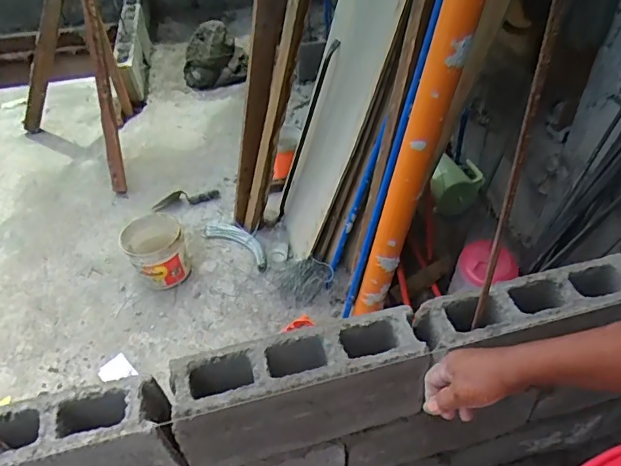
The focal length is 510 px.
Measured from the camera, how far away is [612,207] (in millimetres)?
1143

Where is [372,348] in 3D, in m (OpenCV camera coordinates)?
(0.097, 0.178, 0.772)

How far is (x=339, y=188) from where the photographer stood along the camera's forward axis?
1.650m

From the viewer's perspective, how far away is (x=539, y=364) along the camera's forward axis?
1.663 ft

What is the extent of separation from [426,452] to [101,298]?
1.274 metres

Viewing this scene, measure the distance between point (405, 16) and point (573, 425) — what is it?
3.477 ft

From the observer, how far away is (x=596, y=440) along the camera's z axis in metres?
1.229

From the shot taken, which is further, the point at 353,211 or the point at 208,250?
the point at 208,250

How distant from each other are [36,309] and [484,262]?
150.0 centimetres

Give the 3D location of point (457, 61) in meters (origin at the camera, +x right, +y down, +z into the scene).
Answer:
(0.312, -0.364, 1.059)

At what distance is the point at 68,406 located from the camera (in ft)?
2.446

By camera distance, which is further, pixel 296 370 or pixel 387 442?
pixel 387 442

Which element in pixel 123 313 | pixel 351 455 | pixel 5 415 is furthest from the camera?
pixel 123 313

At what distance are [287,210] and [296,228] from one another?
5.77 inches

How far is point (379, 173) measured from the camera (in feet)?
4.672

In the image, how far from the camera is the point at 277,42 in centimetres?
154.0

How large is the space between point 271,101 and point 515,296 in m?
1.113

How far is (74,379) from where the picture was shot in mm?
1593

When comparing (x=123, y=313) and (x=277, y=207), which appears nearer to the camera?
(x=123, y=313)

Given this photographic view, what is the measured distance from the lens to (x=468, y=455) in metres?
1.121

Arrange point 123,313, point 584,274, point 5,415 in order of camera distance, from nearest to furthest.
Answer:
point 5,415 < point 584,274 < point 123,313

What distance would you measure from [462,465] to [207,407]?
2.472 ft

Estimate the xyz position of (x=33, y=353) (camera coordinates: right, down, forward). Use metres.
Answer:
(-0.895, 0.392, 1.691)
